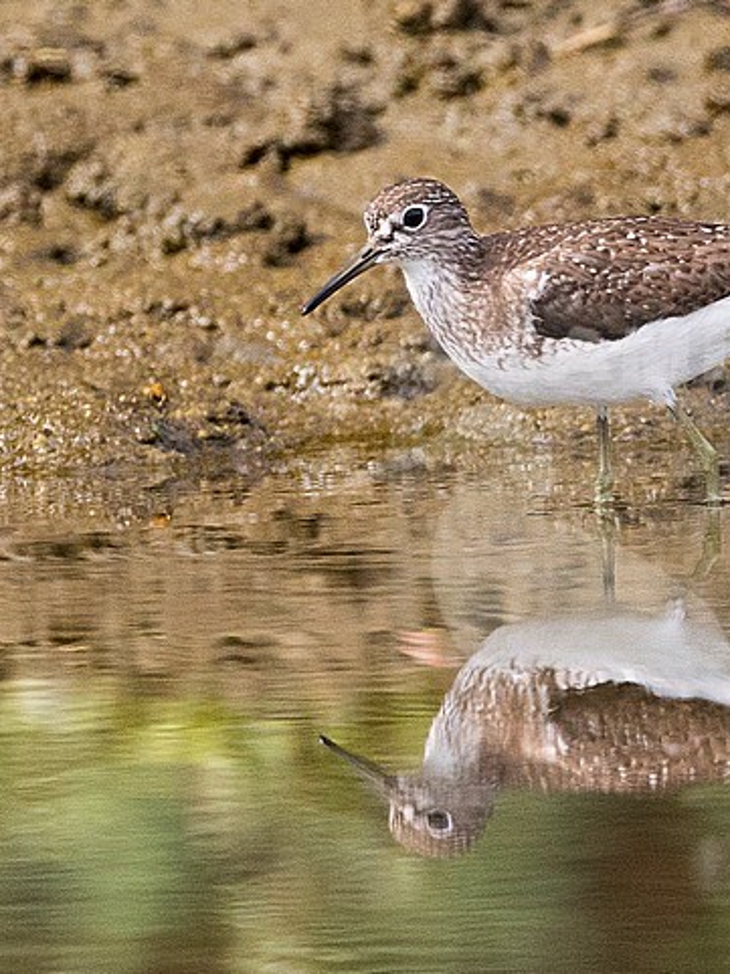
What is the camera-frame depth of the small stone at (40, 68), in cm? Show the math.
Edges: (0, 67), (71, 63)
Real size across the line of sight ≈ 38.0 cm
Size in pixels = √((71 - 0)² + (67 - 63)²) = 71 px
Focal length ≈ 2360 px
Depth = focal length × real size / size in pixels = 2360 × 38.0 / 71 = 1263.1 cm
